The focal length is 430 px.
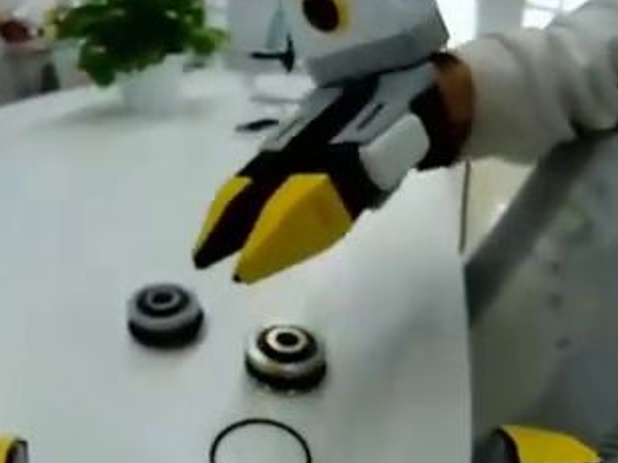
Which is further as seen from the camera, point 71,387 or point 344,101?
point 344,101

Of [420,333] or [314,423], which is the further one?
[420,333]

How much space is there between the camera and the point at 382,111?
185mm

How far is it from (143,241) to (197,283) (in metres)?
0.080

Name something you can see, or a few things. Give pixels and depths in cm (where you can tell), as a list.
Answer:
- ring [259,459]
- potted plant [129,27]: 70.5 cm

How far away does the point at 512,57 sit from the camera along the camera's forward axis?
244mm

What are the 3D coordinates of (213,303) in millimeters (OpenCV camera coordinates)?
(-61, 46, 265)

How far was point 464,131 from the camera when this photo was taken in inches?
9.51

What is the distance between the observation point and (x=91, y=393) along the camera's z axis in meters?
0.181

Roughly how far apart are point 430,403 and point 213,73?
181.9 cm

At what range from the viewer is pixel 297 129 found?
21.8 cm

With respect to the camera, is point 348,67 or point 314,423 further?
point 348,67

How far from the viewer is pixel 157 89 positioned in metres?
0.813

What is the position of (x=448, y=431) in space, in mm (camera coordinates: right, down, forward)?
(72, 98, 188)

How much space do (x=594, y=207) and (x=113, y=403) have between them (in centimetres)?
32.5

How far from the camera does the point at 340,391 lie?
0.685 ft

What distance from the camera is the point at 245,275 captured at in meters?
0.165

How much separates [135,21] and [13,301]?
66.7cm
